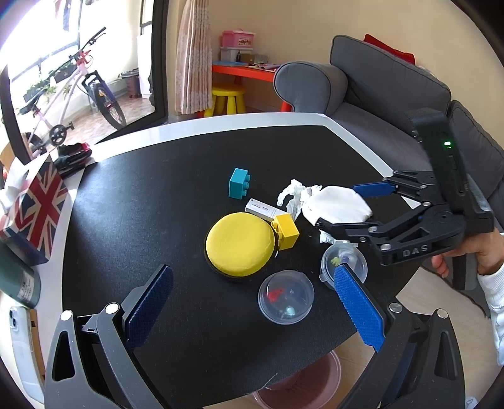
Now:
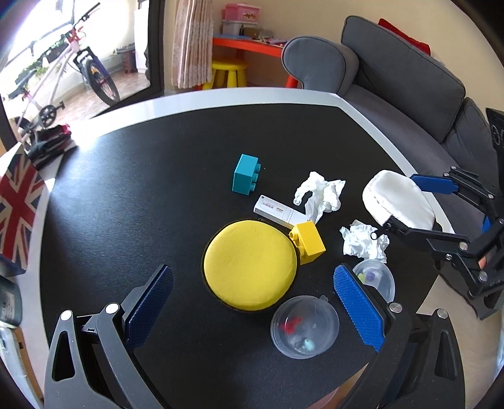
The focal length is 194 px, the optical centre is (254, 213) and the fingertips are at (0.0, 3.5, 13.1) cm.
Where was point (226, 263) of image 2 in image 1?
[222, 241]
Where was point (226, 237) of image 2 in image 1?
[222, 223]
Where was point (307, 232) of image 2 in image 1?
[284, 221]
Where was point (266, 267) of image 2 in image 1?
[250, 243]
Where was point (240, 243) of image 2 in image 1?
[232, 227]
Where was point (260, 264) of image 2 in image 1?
[246, 240]
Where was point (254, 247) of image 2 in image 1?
[242, 230]
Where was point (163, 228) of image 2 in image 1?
[174, 223]
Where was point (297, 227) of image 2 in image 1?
[277, 218]
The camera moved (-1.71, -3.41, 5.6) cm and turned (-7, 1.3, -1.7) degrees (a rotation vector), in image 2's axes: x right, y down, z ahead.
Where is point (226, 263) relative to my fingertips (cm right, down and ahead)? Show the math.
Match in image 1: (222, 241)
Lens distortion: small
Without the rotation = (222, 241) rotated by (7, -1.3, 1.7) degrees = (217, 216)
Disparity in y = 216 - 263 = -47 px
Pixels from centre = 216 - 213 = 3 px
Depth = (focal length * move down - pixels from centre * move ahead) / disparity = (194 * (-3.41) - 3 * 5.6) / (-47) = (-661.54 - 16.8) / (-47) = -678.34 / (-47) = 14.4 cm
Right of the camera ≈ -2.1 cm
Down from the camera ≈ 3.9 cm
Offset = (right, down, depth) - fingertips = (-2.1, 3.9, 14.4) - (0.0, 3.5, 13.1) = (-2.1, 0.4, 1.3) cm
Between the fingers? maybe
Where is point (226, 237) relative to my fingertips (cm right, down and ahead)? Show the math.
Match in image 1: (222, 223)
Lens distortion: small
Without the rotation = (222, 223) rotated by (7, -1.3, 1.7) degrees = (217, 198)
Disparity in y = 198 - 237 = -39 px
Pixels from centre = 198 - 213 = -15 px
Depth = (focal length * move down - pixels from centre * move ahead) / disparity = (194 * (-3.41) - (-15) * 5.6) / (-39) = (-661.54 - (-84)) / (-39) = -577.54 / (-39) = 14.8 cm
Right of the camera = (x - centre x) * depth / focal length = (226 - 254) * 14.8 / 194 = -2.1 cm
Down from the camera = (y - centre y) * depth / focal length = (237 - 213) * 14.8 / 194 = 1.8 cm
Offset = (right, down, depth) - fingertips = (-2.1, 1.8, 14.8) - (0.0, 3.5, 13.1) = (-2.1, -1.7, 1.7) cm
Between the fingers? no
